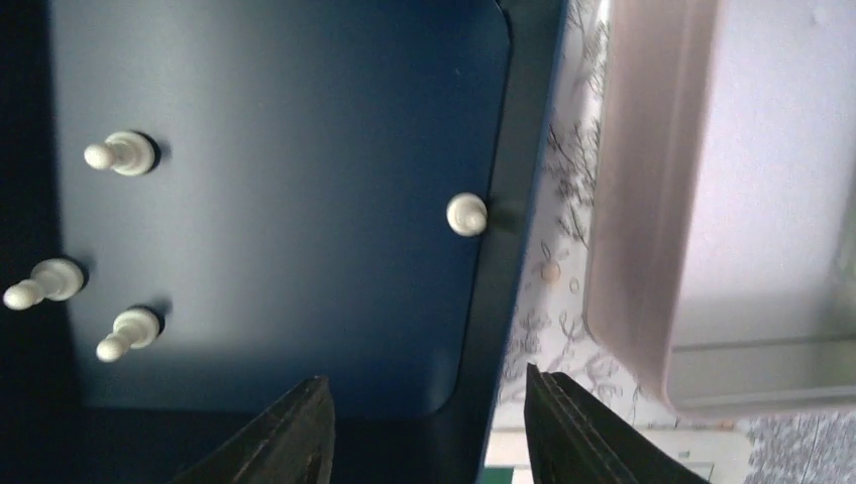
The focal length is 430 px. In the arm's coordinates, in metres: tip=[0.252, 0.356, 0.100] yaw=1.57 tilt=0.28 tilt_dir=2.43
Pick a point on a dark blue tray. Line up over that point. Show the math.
Dark blue tray: at (331, 113)
Spot straight below the gripper: (402, 279)
Error right in the image ≈ -0.024 m
Error up in the image ≈ 0.066 m
Image right, in the arm's axes = (cos(yaw), sin(yaw)) = (cos(1.57), sin(1.57)) = (0.001, 1.000)
Image up, in the arm's axes = (-sin(yaw), cos(yaw)) = (-1.000, 0.001)
Move = error right × image right + error up × image up = -0.024 × (0.001, 1.000) + 0.066 × (-1.000, 0.001) = (-0.066, -0.024) m
New position = tip + move = (0.252, 0.356) + (-0.066, -0.024) = (0.186, 0.332) m
Distance to move = √((-0.066)² + (-0.024)²) = 0.070 m
Lined up to begin with (within 0.02 m)? 0.070 ≥ 0.02, so no
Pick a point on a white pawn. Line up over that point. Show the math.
White pawn: at (55, 282)
Spot straight below the gripper: (402, 279)
Error right in the image ≈ -0.130 m
Error up in the image ≈ 0.008 m
Image right, in the arm's axes = (cos(yaw), sin(yaw)) = (cos(1.57), sin(1.57)) = (0.001, 1.000)
Image up, in the arm's axes = (-sin(yaw), cos(yaw)) = (-1.000, 0.001)
Move = error right × image right + error up × image up = -0.130 × (0.001, 1.000) + 0.008 × (-1.000, 0.001) = (-0.008, -0.130) m
New position = tip + move = (0.252, 0.356) + (-0.008, -0.130) = (0.244, 0.226) m
Distance to move = √((-0.008)² + (-0.130)²) = 0.130 m
Lined up to begin with (within 0.02 m)? 0.130 ≥ 0.02, so no
